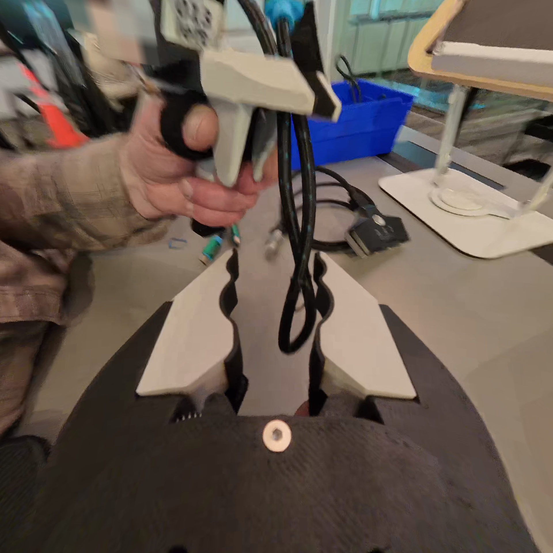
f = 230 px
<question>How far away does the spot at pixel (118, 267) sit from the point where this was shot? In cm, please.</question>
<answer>30.7</answer>
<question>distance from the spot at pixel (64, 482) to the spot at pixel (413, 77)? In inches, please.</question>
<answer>235.6</answer>
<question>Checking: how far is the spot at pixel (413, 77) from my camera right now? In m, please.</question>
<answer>4.141</answer>
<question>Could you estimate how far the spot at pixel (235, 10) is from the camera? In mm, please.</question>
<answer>3534</answer>
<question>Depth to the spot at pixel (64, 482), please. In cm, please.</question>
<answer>4.6</answer>
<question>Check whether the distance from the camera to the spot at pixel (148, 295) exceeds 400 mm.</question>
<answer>no</answer>
